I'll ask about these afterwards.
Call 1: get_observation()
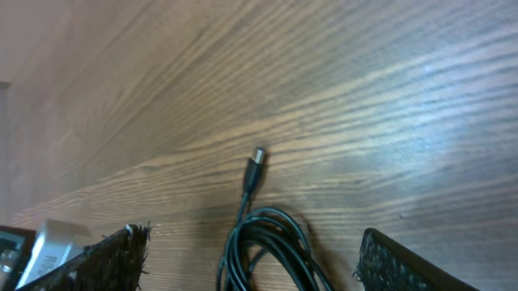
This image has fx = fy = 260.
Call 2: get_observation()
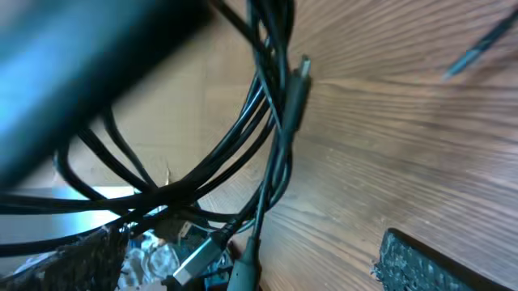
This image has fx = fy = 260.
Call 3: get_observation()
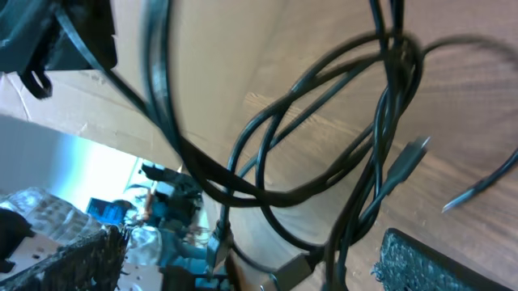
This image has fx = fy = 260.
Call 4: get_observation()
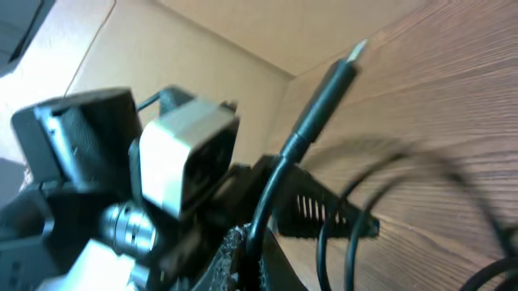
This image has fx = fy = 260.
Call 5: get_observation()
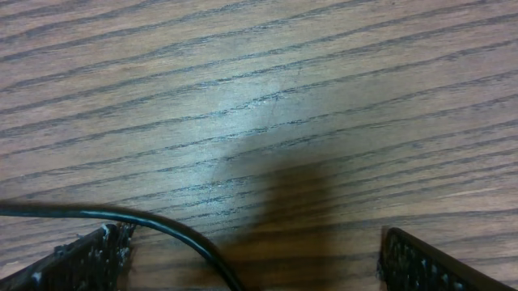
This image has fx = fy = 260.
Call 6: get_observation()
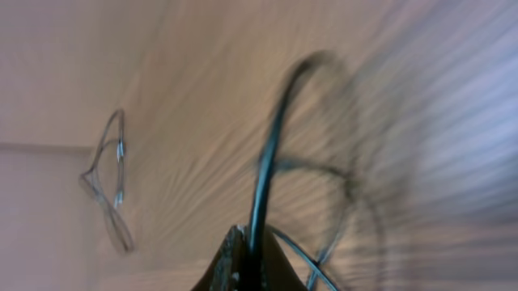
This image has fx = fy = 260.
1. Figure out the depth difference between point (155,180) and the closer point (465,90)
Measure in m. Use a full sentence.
How much farther point (155,180) is than point (465,90) from the camera: 0.301 m.
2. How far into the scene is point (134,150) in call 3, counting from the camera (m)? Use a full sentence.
Relative to the camera, point (134,150) in call 3 sits at a depth of 0.896 m.
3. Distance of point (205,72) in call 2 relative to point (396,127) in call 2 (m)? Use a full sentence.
Going straight from point (396,127) in call 2 to point (205,72) in call 2 covers 0.818 m.
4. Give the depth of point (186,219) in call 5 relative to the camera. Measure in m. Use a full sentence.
The depth of point (186,219) in call 5 is 0.100 m.
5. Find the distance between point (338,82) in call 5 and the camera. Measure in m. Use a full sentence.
Along the camera's viewing axis, point (338,82) in call 5 is 0.103 m out.
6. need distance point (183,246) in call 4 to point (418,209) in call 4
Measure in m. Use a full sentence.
Going straight from point (183,246) in call 4 to point (418,209) in call 4 covers 0.308 m.
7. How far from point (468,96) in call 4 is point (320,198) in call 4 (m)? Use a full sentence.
The vector from point (320,198) in call 4 to point (468,96) in call 4 has a length of 0.286 m.
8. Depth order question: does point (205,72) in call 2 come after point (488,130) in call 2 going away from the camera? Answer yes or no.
Yes
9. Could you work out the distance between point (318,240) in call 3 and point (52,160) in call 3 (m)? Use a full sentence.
As the crow flies, point (318,240) in call 3 to point (52,160) in call 3 is 3.354 m.
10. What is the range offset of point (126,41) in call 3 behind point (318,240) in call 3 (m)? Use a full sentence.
Seen from the camera, point (126,41) in call 3 lies further off than point (318,240) in call 3 by about 0.408 m.
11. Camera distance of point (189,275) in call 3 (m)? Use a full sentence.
Relative to the camera, point (189,275) in call 3 sits at a depth of 0.461 m.
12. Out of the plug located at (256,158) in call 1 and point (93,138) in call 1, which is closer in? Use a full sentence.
When the plug located at (256,158) in call 1 and point (93,138) in call 1 are compared by distance to the camera, the closer is the plug located at (256,158) in call 1.
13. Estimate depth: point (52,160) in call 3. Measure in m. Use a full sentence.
The range from the camera to point (52,160) in call 3 is 2.818 m.
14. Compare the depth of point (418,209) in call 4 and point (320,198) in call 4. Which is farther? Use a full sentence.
Out of point (418,209) in call 4 and point (320,198) in call 4, the one further from the camera is point (418,209) in call 4.
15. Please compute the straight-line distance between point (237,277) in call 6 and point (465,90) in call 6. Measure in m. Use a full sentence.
Measured point to point, point (237,277) in call 6 and point (465,90) in call 6 are 0.142 m apart.
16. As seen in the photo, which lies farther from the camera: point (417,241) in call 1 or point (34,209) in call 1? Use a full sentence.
Comparing point (417,241) in call 1 with point (34,209) in call 1, the object at greater depth is point (34,209) in call 1.
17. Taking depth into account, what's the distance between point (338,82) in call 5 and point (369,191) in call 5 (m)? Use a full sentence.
Point (338,82) in call 5 and point (369,191) in call 5 sit about 0.044 m from each other.
